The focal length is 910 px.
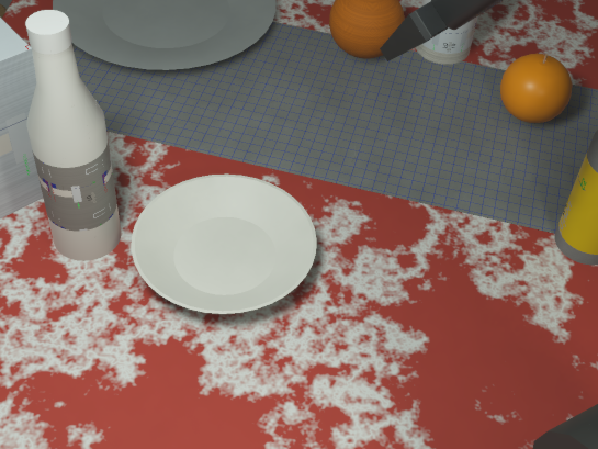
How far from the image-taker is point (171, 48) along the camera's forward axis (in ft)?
3.295

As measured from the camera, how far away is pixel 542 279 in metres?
0.817

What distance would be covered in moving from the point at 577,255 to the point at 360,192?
0.694 feet

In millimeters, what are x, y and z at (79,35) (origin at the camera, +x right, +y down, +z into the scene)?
(-239, -206, 996)

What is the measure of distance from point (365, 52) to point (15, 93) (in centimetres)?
39.1

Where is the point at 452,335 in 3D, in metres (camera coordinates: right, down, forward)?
(0.131, 0.095, 0.770)

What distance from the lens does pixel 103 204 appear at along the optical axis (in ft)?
2.516

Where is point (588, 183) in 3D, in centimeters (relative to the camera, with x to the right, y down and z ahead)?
(24.9, -3.5, 77.4)

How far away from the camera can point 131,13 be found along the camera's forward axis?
104.5cm

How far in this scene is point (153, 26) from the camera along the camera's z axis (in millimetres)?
1030

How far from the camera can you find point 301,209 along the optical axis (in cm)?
82.5

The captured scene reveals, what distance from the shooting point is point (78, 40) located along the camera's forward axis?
3.243ft

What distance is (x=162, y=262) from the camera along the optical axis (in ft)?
2.609

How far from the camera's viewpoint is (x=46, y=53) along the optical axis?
65.4 cm
